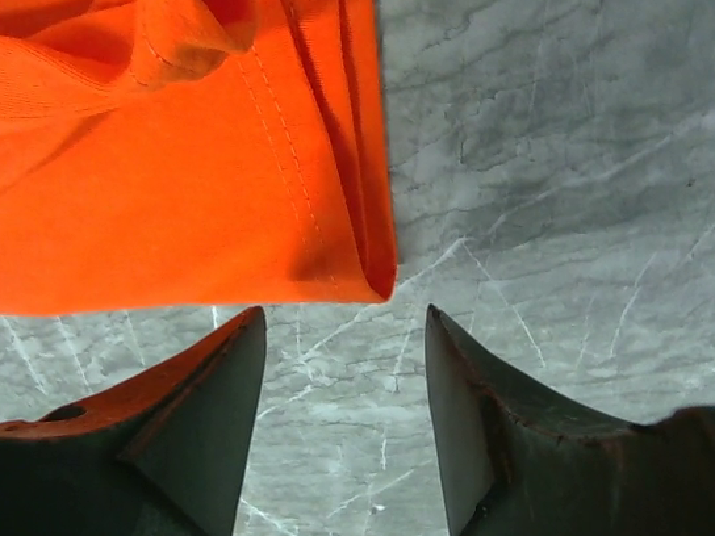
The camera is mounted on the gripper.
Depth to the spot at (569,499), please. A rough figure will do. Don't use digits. Five centimetres.
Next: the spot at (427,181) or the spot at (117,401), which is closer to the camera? The spot at (117,401).
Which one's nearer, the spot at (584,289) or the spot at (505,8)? The spot at (505,8).
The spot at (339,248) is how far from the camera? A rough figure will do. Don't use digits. Sixteen centimetres.
